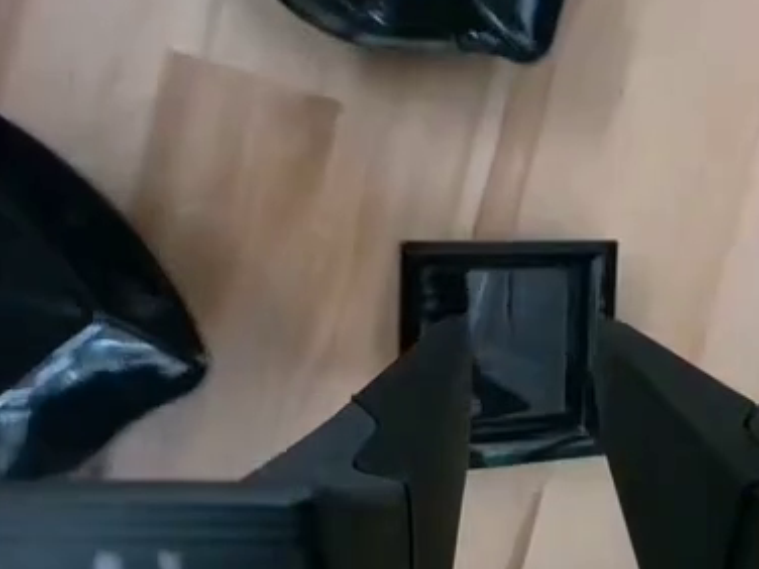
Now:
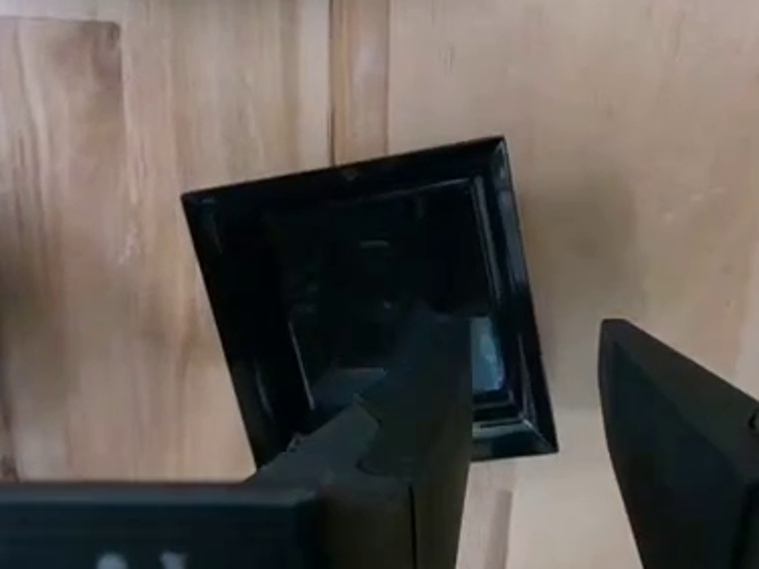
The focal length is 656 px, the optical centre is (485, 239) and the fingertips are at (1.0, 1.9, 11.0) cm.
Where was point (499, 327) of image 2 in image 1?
[573, 364]
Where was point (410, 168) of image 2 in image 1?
[554, 251]
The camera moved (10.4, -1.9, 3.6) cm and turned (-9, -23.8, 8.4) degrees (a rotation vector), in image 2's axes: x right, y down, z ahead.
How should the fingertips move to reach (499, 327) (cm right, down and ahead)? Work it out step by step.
Match in image 1: (573, 364)
Lens distortion: small
With the camera's turn undone = (573, 364) rotated by (9, 23.8, -8.4) degrees = (894, 232)
Shift in x = 894 - 499 = 395 px
Pixels from centre = 894 - 485 = 409 px
Depth = (focal length × move right - pixels from centre × move ahead) / shift = (656 × 10.4 - 409 × 3.6) / 395 = (6822.4 - 1472.4) / 395 = 5350 / 395 = 13.5 cm
Right of the camera = (x - centre x) × depth / focal length = (499 - 485) × 13.5 / 656 = 0.3 cm
Down from the camera = (y - centre y) × depth / focal length = (327 - 239) × 13.5 / 656 = 1.8 cm
Offset = (right, down, depth) - fingertips = (0.3, 1.8, 13.5) - (1.0, 1.9, 11.0) = (-0.7, -0.1, 2.5) cm
Between the fingers? no
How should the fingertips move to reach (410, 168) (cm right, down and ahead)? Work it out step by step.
Match in image 1: (554, 251)
Lens distortion: small
With the camera's turn undone = (554, 251) rotated by (9, 23.8, -8.4) degrees = (856, 106)
Shift in x = 856 - 410 = 446 px
Pixels from centre = 856 - 485 = 371 px
Depth = (focal length × move right - pixels from centre × move ahead) / shift = (656 × 10.4 - 371 × 3.6) / 446 = (6822.4 - 1335.6) / 446 = 5486.8 / 446 = 12.3 cm
Right of the camera = (x - centre x) × depth / focal length = (410 - 485) × 12.3 / 656 = -1.4 cm
Down from the camera = (y - centre y) × depth / focal length = (168 - 239) × 12.3 / 656 = -1.3 cm
Offset = (right, down, depth) - fingertips = (-1.4, -1.3, 12.3) - (1.0, 1.9, 11.0) = (-2.4, -3.2, 1.3) cm
Between the fingers? no
